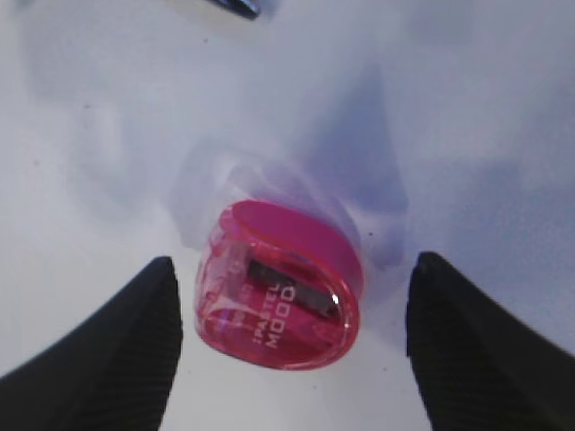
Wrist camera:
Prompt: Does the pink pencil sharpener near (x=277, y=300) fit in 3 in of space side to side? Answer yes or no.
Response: Yes.

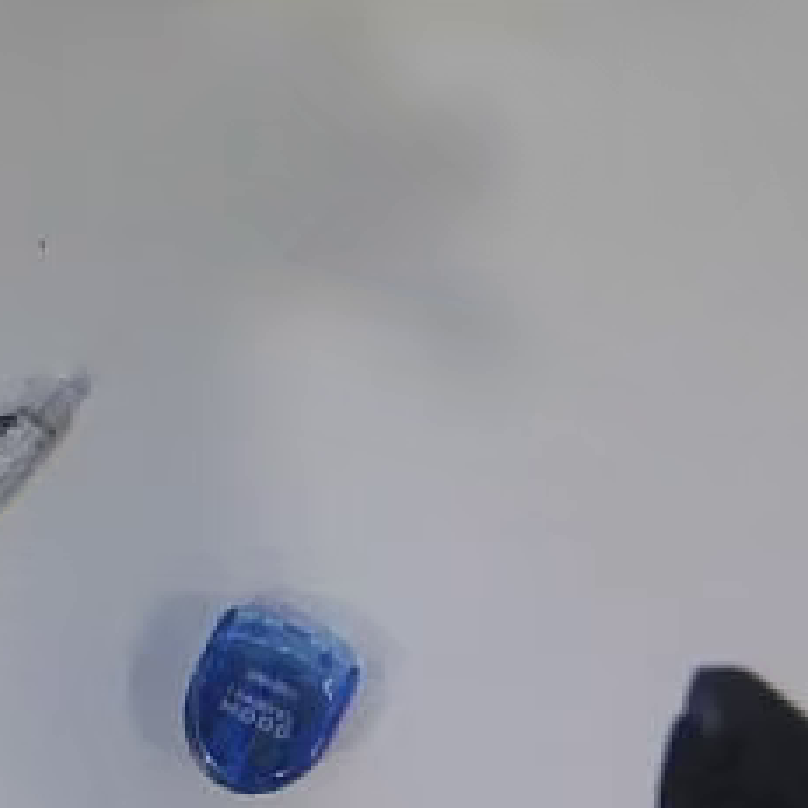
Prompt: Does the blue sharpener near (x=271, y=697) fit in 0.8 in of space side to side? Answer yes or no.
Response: No.

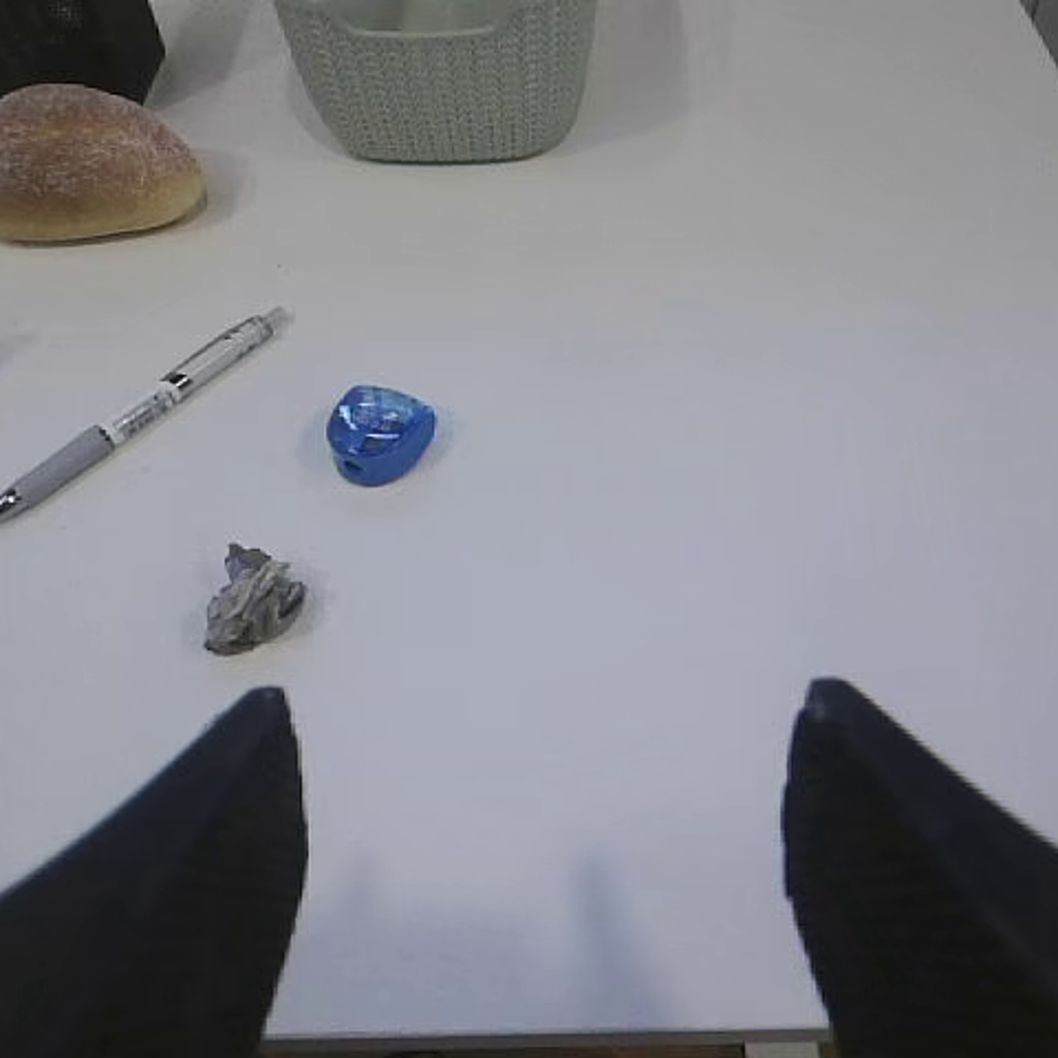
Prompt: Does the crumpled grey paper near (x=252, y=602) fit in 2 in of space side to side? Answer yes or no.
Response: Yes.

